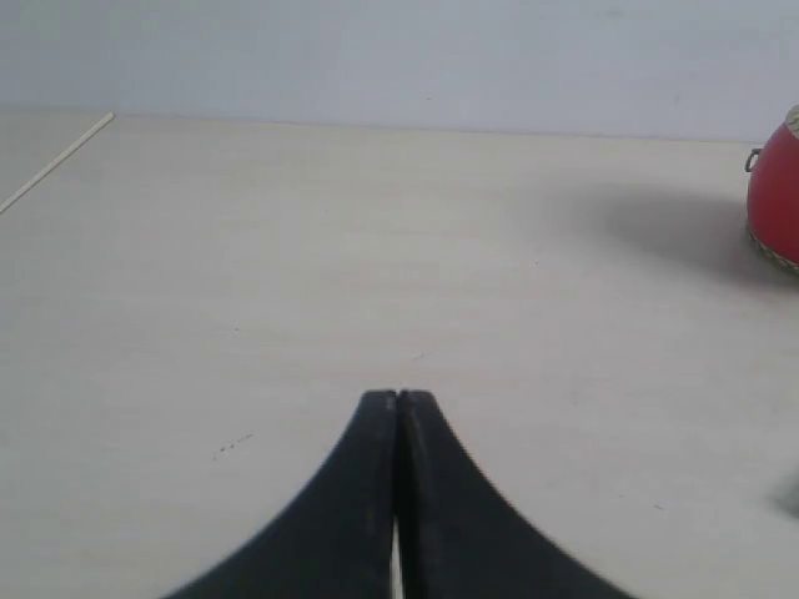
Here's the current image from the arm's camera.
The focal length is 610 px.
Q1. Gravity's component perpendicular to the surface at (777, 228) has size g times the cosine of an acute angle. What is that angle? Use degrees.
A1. 81°

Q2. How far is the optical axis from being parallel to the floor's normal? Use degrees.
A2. 51°

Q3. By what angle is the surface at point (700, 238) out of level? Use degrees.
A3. 0°

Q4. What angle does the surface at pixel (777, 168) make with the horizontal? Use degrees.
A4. 82°

